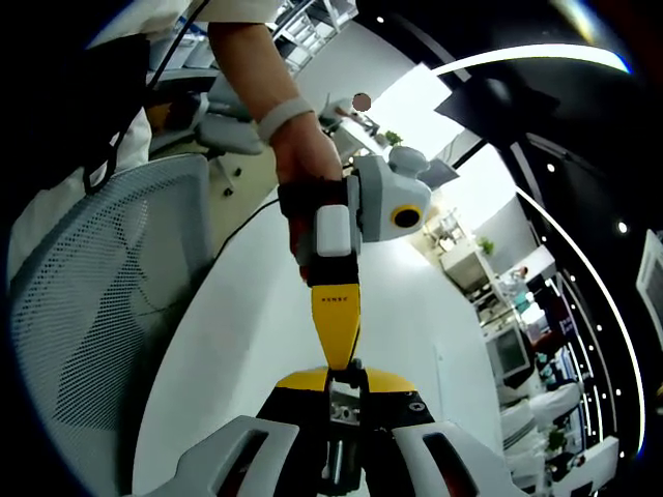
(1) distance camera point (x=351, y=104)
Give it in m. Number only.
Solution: 2.68
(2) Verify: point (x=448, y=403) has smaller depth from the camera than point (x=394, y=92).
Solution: yep
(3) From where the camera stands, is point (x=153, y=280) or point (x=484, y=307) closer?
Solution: point (x=153, y=280)
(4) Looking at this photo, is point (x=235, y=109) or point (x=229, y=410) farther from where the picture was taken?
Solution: point (x=235, y=109)
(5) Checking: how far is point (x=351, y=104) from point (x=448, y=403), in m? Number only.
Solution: 3.58
